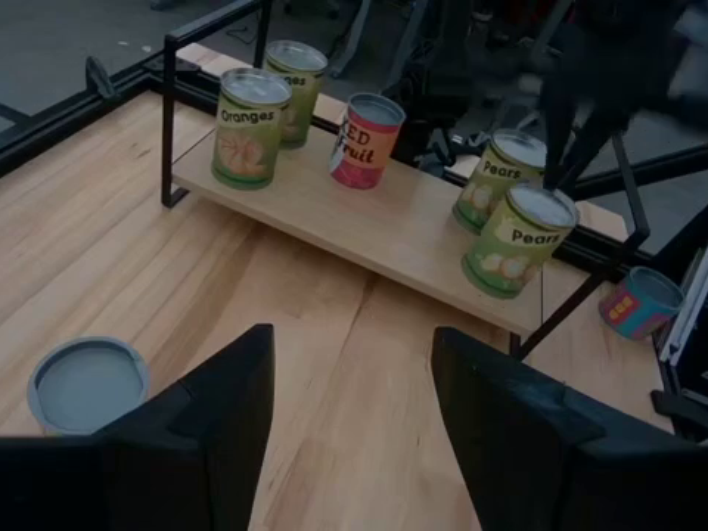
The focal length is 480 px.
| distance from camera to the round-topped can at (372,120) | 0.50 m |
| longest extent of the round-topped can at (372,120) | 0.10 m |
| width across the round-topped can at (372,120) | 0.06 m |
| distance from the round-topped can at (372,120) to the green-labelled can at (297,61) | 0.10 m |
